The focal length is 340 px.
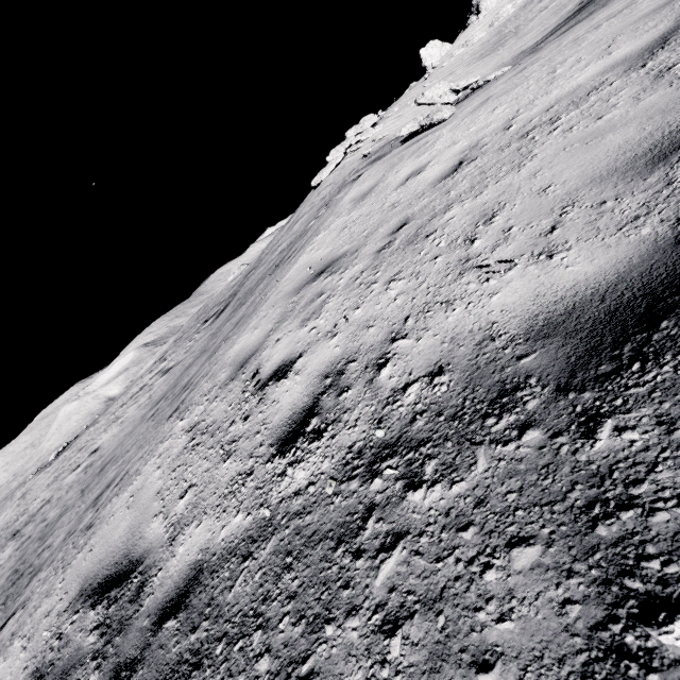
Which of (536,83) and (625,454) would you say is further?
(536,83)

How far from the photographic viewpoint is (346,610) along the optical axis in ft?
4.41

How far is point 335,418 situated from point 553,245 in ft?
6.10

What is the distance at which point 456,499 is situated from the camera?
54.5 inches

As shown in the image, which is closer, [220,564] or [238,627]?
[238,627]

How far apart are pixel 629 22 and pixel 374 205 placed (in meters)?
4.00

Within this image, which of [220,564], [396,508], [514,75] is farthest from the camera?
[514,75]

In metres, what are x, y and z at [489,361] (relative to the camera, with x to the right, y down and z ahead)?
(0.84, 0.12, 1.91)

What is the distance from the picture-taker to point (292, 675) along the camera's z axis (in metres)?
1.29

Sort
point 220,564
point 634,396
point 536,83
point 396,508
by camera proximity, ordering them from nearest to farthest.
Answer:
point 634,396, point 396,508, point 220,564, point 536,83

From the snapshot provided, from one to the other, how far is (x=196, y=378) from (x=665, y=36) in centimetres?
818

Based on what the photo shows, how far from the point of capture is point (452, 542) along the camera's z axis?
1.26 meters

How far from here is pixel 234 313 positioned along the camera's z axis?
11.6 metres

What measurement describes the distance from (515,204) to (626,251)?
46.4 inches

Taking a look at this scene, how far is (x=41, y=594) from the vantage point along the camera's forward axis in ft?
13.9

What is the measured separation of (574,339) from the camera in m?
1.61

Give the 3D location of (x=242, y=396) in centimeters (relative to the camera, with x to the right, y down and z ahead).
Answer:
(-111, 65, 389)

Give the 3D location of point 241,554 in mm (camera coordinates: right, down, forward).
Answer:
(-626, 1364, 2166)

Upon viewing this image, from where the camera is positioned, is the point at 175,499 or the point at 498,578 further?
the point at 175,499

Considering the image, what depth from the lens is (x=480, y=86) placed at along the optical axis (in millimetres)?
9820

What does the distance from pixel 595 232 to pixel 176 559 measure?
12.1 ft

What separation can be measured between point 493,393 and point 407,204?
3.86m

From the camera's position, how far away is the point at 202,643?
5.84 ft
